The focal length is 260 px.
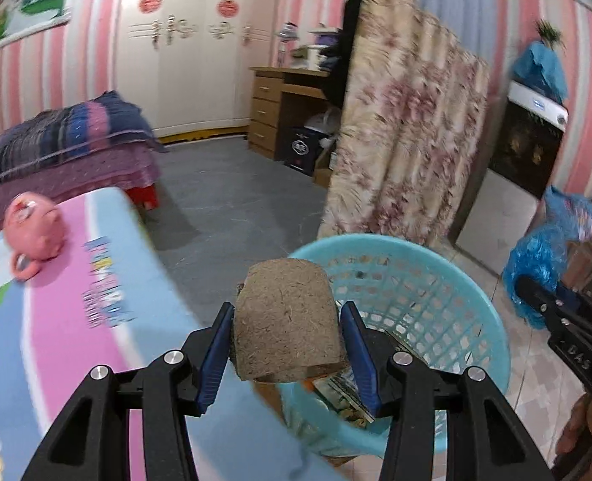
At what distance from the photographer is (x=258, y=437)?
0.429ft

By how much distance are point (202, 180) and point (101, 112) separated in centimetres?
82.7

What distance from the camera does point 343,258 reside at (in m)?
0.304

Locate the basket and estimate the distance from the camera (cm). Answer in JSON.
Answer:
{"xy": [448, 296], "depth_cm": 28.1}

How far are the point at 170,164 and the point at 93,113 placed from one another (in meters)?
0.968

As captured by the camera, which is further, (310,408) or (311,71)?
(311,71)

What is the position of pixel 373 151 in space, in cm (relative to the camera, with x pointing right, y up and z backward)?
(19.5, 22.3, -61.2)

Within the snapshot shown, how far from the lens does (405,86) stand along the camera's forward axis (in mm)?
529

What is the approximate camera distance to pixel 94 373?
0.180 feet

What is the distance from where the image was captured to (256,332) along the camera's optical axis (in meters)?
0.103

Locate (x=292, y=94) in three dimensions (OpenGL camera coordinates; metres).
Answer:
(-0.016, 1.063, -1.698)

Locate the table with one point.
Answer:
(55, 335)

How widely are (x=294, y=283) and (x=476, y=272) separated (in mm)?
1435

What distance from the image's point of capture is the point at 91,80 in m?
1.629

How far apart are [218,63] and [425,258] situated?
100.55 inches

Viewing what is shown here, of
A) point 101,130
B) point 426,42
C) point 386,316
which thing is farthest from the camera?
point 101,130

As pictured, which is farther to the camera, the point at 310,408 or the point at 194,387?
the point at 310,408

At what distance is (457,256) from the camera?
1.239 metres

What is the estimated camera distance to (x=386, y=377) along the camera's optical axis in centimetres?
6.9
